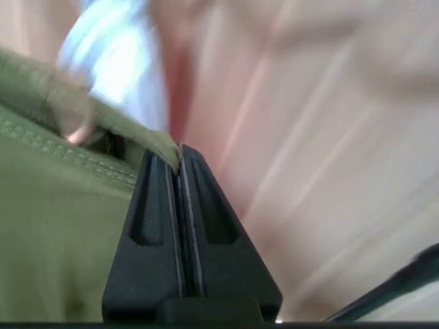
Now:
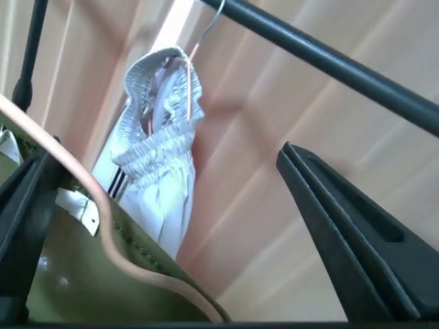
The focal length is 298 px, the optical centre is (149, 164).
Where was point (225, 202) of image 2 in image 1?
[232, 107]
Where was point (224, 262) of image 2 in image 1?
[248, 172]
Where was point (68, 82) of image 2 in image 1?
[33, 26]
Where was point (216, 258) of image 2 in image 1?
[239, 171]
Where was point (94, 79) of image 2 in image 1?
[59, 14]
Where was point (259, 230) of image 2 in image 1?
[276, 126]
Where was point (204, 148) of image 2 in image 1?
[194, 52]
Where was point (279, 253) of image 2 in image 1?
[304, 145]
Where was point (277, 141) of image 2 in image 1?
[270, 14]
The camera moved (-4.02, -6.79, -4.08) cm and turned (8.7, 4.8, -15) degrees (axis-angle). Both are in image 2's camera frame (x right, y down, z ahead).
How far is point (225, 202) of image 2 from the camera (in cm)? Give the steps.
Same point in image 1: (232, 107)
Lens distortion: small
With the camera's turn undone = (232, 107) rotated by (-8.7, -4.8, 15) degrees = (211, 172)
Disparity in y = 172 - 202 = -30 px
Pixels from centre = 172 - 164 = 8 px
Depth = (focal length * move down - pixels from centre * move ahead) / disparity = (298 * (-6.79) - 8 * (-4.08)) / (-30) = (-2023.42 - (-32.64)) / (-30) = -1990.78 / (-30) = 66.4 cm
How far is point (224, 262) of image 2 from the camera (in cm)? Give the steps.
Same point in image 1: (248, 172)
Lens distortion: small
With the camera's turn undone = (248, 172) rotated by (-8.7, -4.8, 15) degrees = (212, 239)
Disparity in y = 239 - 262 = -23 px
Pixels from centre = 239 - 164 = 75 px
Depth = (focal length * move down - pixels from centre * move ahead) / disparity = (298 * (-6.79) - 75 * (-4.08)) / (-23) = (-2023.42 - (-306)) / (-23) = -1717.42 / (-23) = 74.7 cm
